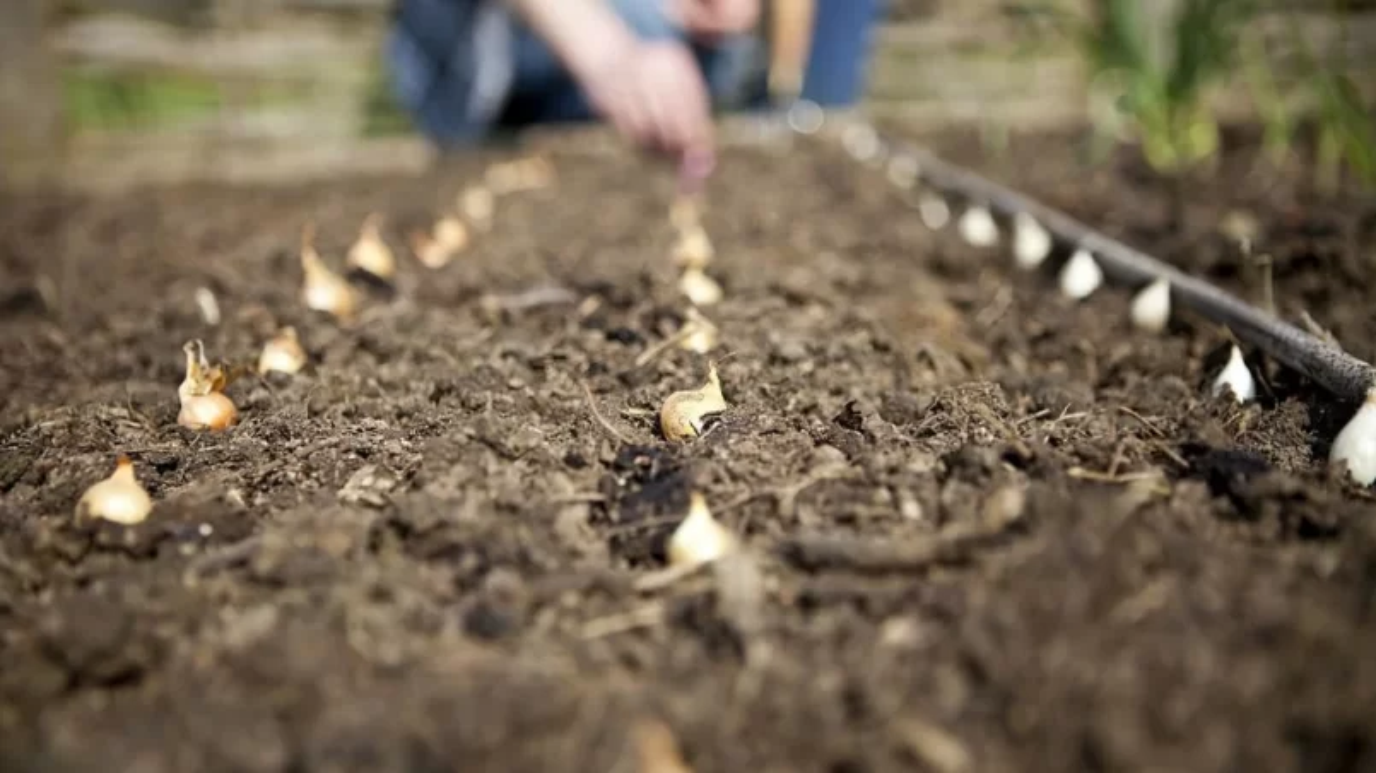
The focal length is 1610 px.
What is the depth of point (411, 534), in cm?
44.8
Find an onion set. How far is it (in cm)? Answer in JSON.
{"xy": [323, 283], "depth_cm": 61.2}
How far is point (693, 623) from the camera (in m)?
0.42
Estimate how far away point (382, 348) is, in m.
0.57
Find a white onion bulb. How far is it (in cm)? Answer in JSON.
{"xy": [1358, 443], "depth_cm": 47.7}
